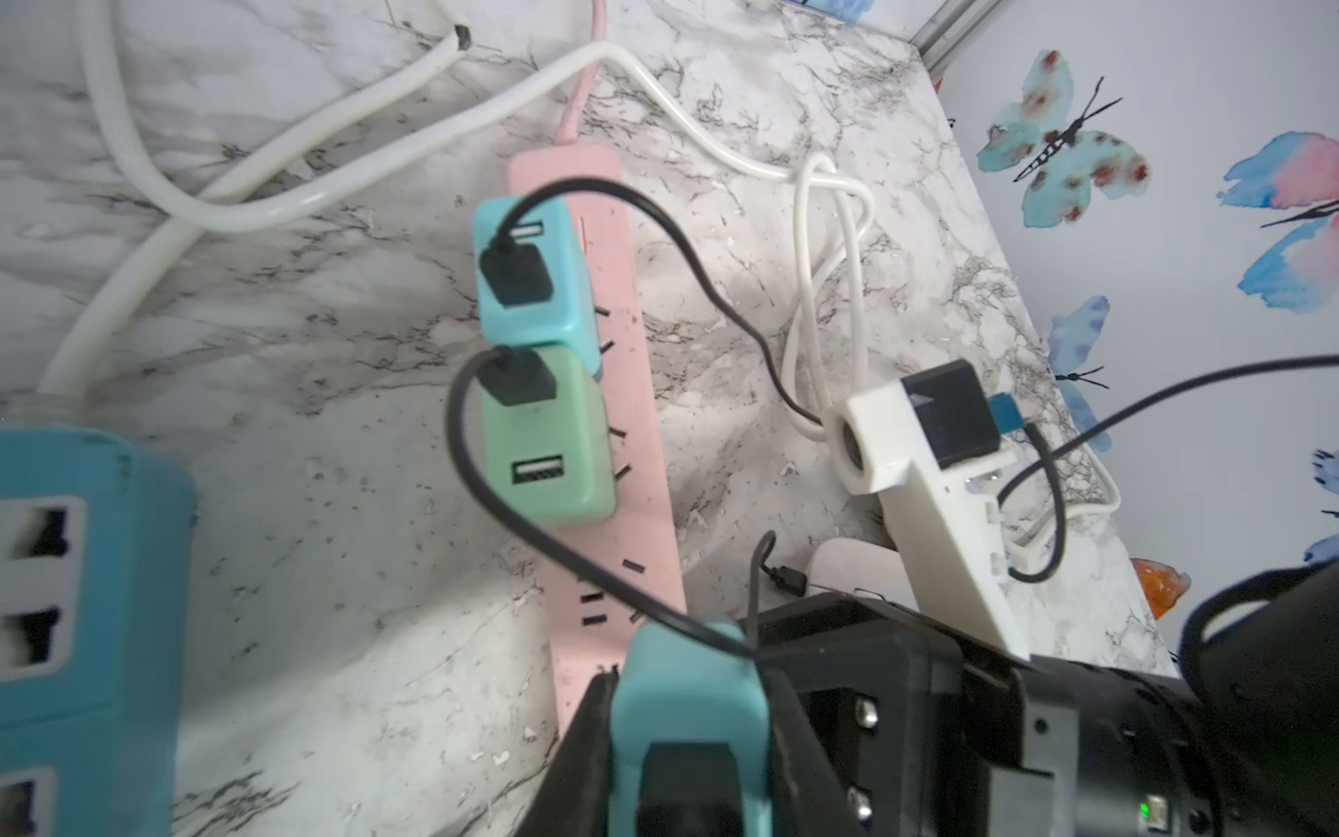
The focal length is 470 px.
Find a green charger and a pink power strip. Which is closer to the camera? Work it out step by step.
Green charger: pixel (546, 425), depth: about 13.3 cm
Pink power strip: pixel (630, 545), depth: about 16.1 cm
Compare the depths: 13.3 < 16.1
Answer: green charger
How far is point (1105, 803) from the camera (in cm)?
11.0
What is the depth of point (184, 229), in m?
0.140
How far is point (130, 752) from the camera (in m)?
0.097
